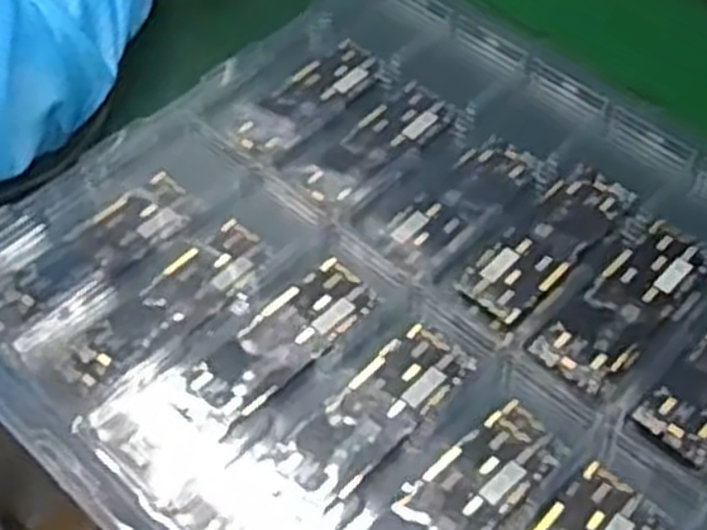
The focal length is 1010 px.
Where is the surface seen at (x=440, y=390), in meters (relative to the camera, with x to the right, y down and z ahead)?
(0.047, 0.067, 0.534)

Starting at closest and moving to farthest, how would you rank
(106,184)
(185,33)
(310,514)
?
1. (310,514)
2. (106,184)
3. (185,33)

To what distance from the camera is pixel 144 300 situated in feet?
1.947

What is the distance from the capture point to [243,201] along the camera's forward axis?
2.056 ft

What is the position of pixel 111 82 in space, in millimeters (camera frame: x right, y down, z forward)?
(-157, -119, 683)

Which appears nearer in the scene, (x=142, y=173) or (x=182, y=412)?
(x=182, y=412)

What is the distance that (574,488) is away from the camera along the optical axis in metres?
0.493

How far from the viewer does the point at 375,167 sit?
0.639 meters

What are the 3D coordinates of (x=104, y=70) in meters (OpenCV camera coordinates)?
(-0.160, -0.126, 0.675)

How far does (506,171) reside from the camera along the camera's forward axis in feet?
2.054

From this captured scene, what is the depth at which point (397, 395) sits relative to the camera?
1.757ft

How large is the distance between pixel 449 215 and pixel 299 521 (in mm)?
210

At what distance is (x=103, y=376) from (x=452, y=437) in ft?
0.637

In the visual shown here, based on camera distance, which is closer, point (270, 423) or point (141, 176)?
point (270, 423)

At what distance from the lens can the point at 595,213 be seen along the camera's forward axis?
0.595 m

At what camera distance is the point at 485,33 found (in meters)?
0.689

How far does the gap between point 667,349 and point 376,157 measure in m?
0.220

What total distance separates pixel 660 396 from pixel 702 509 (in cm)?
6.4

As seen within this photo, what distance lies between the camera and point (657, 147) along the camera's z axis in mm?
616

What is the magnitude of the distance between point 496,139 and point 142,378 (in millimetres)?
263

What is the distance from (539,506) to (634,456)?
5.8 cm

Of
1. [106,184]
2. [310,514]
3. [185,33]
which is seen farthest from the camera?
[185,33]

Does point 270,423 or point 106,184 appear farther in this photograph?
point 106,184
